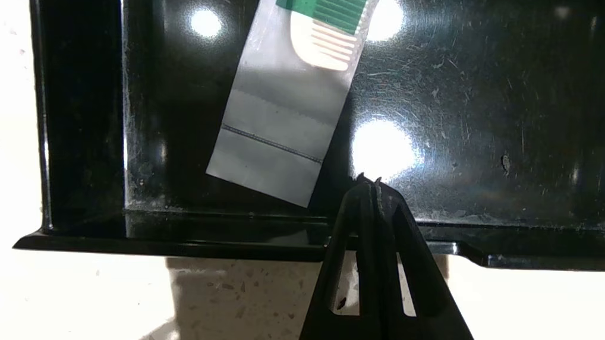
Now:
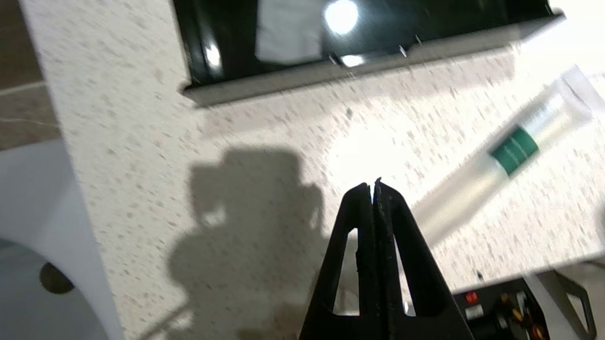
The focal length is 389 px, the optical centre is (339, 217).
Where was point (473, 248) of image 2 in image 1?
out of view
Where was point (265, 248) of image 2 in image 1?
out of view
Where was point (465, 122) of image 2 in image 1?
out of view
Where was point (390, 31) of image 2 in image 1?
[442, 191]
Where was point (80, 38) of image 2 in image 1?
out of view
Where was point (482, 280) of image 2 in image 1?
out of view
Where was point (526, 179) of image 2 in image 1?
out of view
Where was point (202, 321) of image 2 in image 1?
out of view
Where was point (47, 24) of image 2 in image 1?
out of view
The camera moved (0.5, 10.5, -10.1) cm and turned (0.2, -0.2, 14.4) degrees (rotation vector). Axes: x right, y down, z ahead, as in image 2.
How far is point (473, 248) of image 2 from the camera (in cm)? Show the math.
Match in image 1: out of view, so can't triangulate
Depth by eye ≈ 27.6 cm
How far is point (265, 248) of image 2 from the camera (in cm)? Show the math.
Match in image 1: out of view, so can't triangulate
Depth by eye ≈ 26.8 cm
